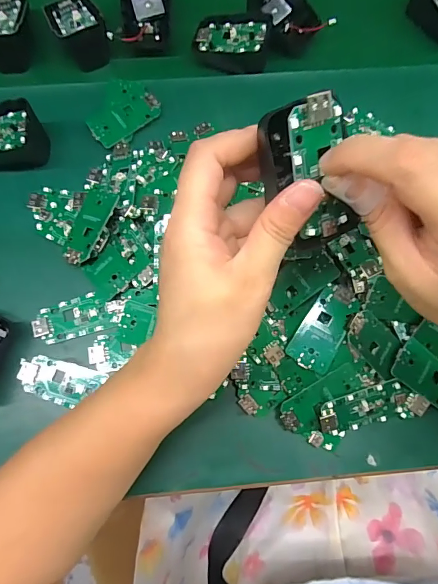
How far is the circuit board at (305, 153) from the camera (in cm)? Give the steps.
Edges: (312, 93), (324, 237)
Actual span: about 6.8 cm
Span in the image = sqrt((324 - 312)^2 + (237 - 93)^2) = 144 px
Focal length: about 400 px
Depth = focal length * actual span / span in the image = 400 * 6.8 / 144 = 18.9 cm
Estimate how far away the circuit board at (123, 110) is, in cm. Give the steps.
Edges: (91, 135), (148, 90)
Actual span: about 6.3 cm
Span in the image = sqrt((148 - 91)^2 + (135 - 90)^2) = 73 px
Depth = focal length * actual span / span in the image = 400 * 6.3 / 73 = 34.5 cm
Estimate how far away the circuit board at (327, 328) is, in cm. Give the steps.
Edges: (349, 286), (302, 367)
Actual span: about 6.8 cm
Span in the image = sqrt((349 - 302)^2 + (367 - 286)^2) = 94 px
Depth = focal length * actual span / span in the image = 400 * 6.8 / 94 = 28.9 cm
